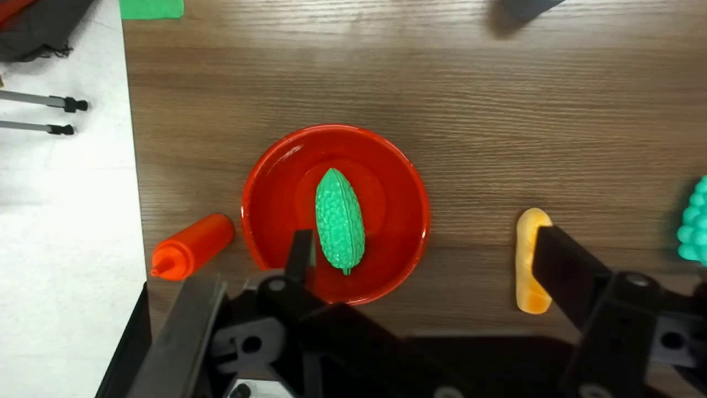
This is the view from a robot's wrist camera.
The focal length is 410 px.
Find the distance between pixel [583, 196] and the camera. Roughly is fine. Reply in plain English.
=> The distance between the lens and pixel [583, 196] is 372mm.
Give a pixel on the bowl, and its distance along the optical axis in millimetres.
=> [399, 208], 370mm
Camera-to-red squeeze bottle range? Roughly is fine. Reply in plain English.
=> Along the camera's viewing axis, the red squeeze bottle is 344mm out.
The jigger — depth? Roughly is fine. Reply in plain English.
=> I can't find the jigger in this picture.
